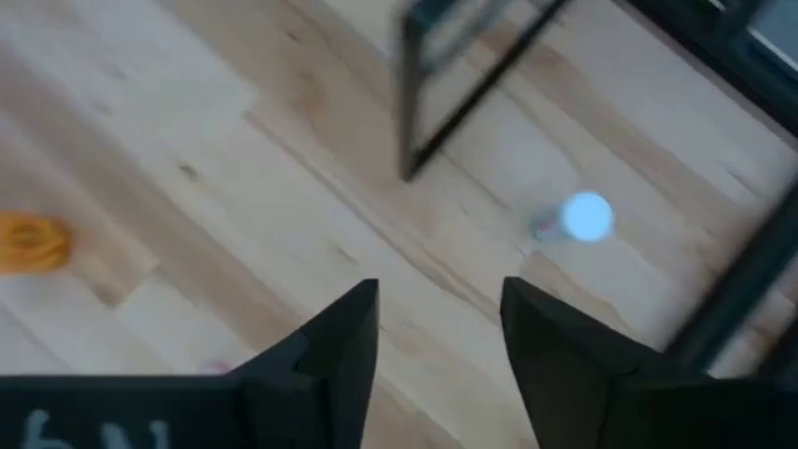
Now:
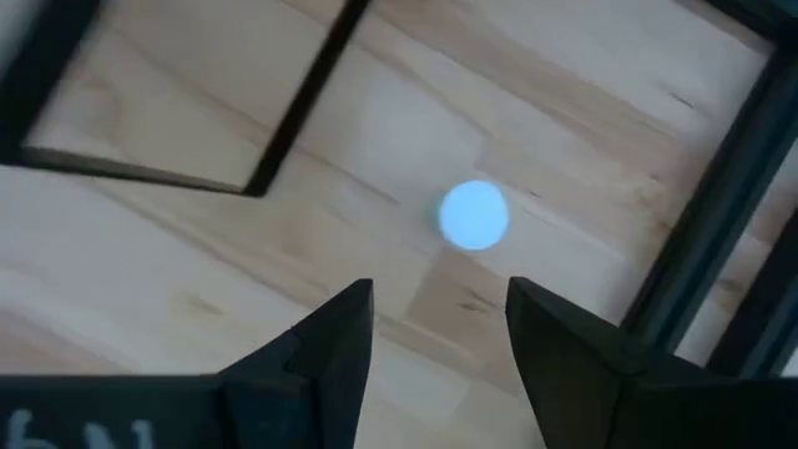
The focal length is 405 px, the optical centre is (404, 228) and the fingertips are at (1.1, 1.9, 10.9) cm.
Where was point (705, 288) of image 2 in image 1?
[737, 329]
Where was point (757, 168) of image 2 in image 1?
[792, 241]
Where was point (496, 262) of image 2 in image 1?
[573, 271]
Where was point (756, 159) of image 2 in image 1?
[792, 233]
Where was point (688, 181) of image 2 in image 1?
[735, 241]
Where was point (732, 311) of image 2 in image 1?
[761, 353]
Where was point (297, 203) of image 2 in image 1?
[433, 194]
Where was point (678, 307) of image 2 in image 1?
[715, 339]
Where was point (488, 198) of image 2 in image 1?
[595, 208]
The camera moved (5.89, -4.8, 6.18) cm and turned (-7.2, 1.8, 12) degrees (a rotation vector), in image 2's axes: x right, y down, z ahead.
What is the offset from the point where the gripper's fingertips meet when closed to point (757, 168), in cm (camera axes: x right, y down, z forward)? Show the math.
Match in image 1: (792, 241)
Lens distortion: small
With the camera's turn undone = (792, 241) rotated by (7.2, -1.8, -12) degrees = (763, 112)
Disparity in y = 112 - 168 = -56 px
Pixels from centre = 112 - 228 = -116 px
Depth = (focal length * move down - pixels from centre * move ahead) / disparity = (405 * (-4.8) - (-116) * 6.18) / (-56) = (-1944 - (-716.88)) / (-56) = -1227.12 / (-56) = 21.9 cm
Right of the camera ≈ 19.4 cm
Down from the camera ≈ -3.3 cm
Offset = (right, down, depth) - fingertips = (19.4, -3.3, 21.9) - (1.1, 1.9, 10.9) = (18.3, -5.2, 11.0) cm
Would the fingertips close on that exact spot? no
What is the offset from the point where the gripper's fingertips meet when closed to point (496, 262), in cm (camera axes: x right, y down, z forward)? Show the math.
Match in image 1: (573, 271)
Lens distortion: small
With the camera's turn undone = (573, 271) rotated by (7.2, -1.8, -12) degrees = (558, 186)
Disparity in y = 186 - 262 = -76 px
Pixels from centre = 186 - 228 = -42 px
Depth = (focal length * move down - pixels from centre * move ahead) / disparity = (405 * (-4.8) - (-42) * 6.18) / (-76) = (-1944 - (-259.56)) / (-76) = -1684.44 / (-76) = 22.2 cm
Right of the camera = (x - centre x) * depth / focal length = (496 - 404) * 22.2 / 405 = 5.0 cm
Down from the camera = (y - centre y) * depth / focal length = (262 - 228) * 22.2 / 405 = 1.9 cm
Offset = (right, down, depth) - fingertips = (5.0, 1.9, 22.2) - (1.1, 1.9, 10.9) = (3.9, 0.0, 11.3) cm
Would the fingertips close on that exact spot? no
